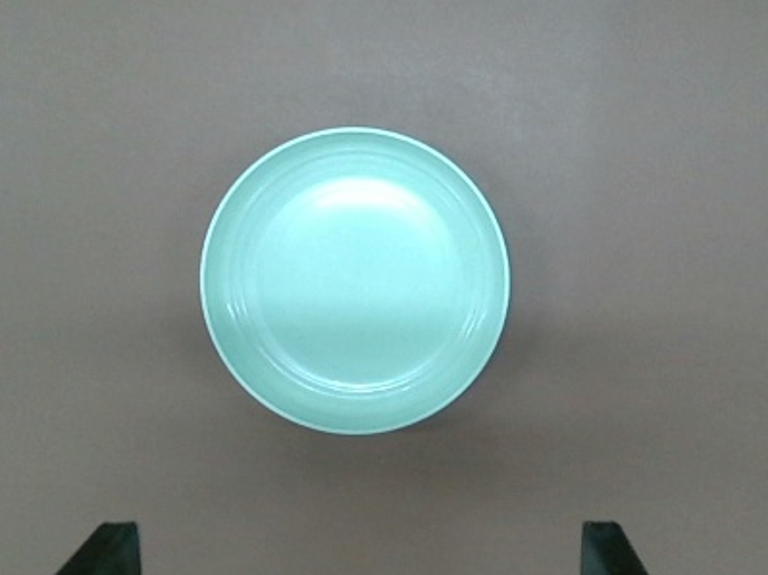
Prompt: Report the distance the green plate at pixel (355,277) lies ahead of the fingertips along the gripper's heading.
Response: 33.6 cm.

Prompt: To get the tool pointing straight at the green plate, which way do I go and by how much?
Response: 2.7 cm left, 1.9 cm up.

